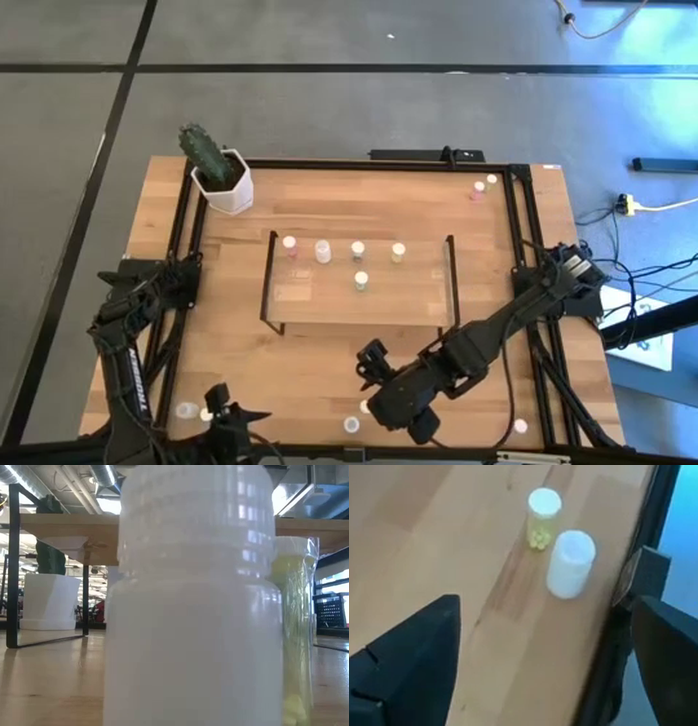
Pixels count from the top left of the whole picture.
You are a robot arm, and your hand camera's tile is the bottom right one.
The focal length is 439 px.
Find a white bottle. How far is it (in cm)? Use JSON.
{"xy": [572, 562], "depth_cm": 32.7}
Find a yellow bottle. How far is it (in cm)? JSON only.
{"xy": [541, 519], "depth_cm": 35.6}
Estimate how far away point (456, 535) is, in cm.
40.7
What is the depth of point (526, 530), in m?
0.40
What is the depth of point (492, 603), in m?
0.37
